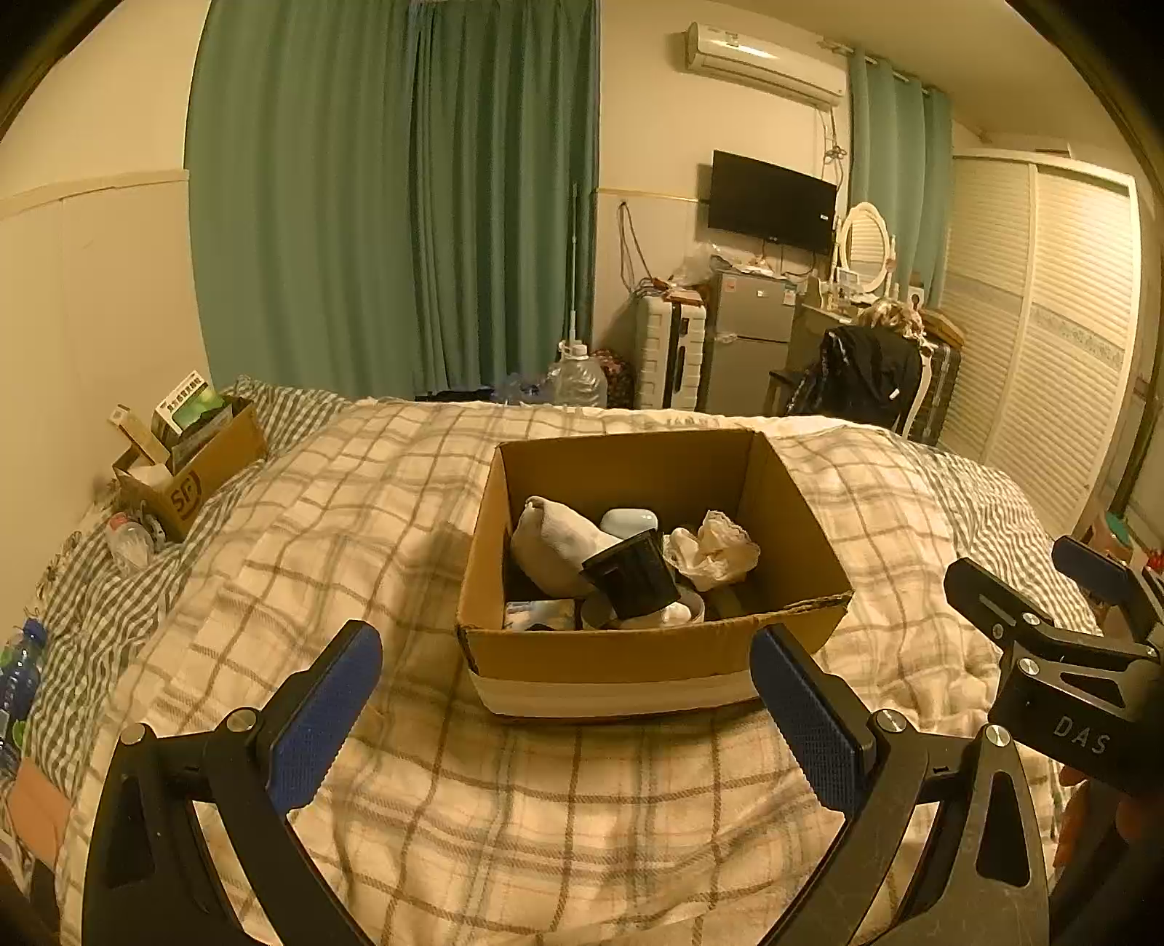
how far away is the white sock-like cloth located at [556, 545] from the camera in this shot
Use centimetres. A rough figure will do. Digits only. 31
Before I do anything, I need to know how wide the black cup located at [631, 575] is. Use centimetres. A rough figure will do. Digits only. 5
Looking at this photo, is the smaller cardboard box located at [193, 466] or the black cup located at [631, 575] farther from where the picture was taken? smaller cardboard box
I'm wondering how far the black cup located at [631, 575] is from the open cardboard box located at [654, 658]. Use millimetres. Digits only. 75
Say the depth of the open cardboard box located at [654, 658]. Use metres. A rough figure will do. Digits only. 0.21
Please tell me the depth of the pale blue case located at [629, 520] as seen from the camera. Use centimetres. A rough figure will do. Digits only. 37
